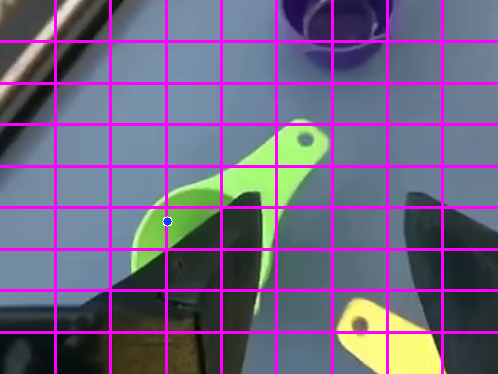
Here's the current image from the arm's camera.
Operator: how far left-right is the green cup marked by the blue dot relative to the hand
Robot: That's 9.0 centimeters to the left.
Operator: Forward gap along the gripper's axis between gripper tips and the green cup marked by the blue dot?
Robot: About 16.1 centimeters, forward only.
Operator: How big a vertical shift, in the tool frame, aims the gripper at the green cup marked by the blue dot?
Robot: Moving 9.9 centimeters down aligns it.
